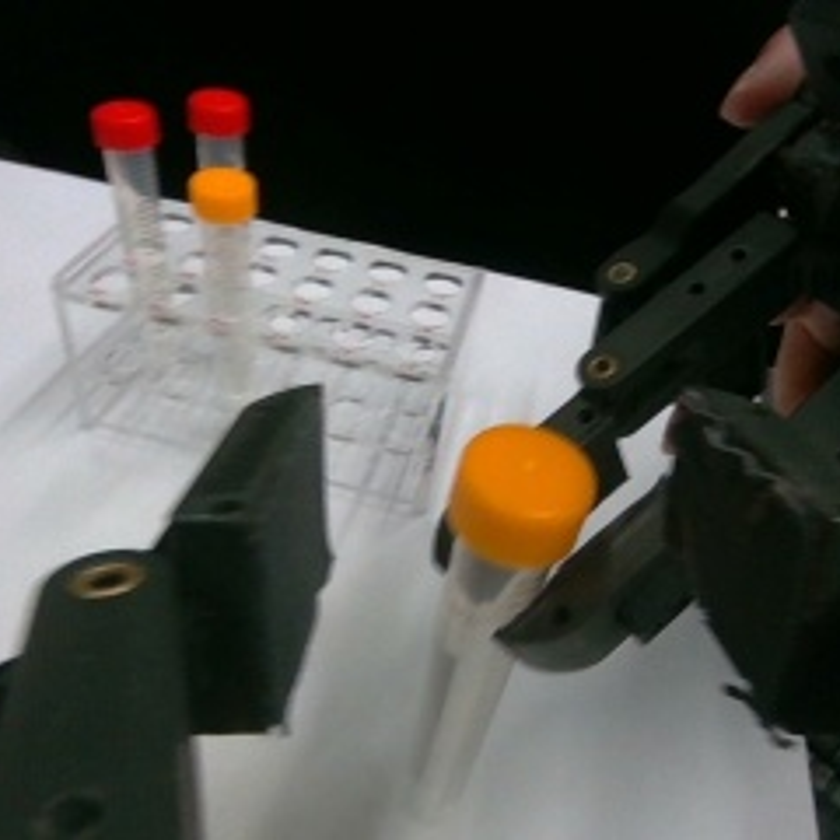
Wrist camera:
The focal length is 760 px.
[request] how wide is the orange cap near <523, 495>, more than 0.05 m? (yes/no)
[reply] No.
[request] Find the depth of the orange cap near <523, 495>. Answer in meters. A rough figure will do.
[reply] The orange cap near <523, 495> sits 0.11 m from the camera.
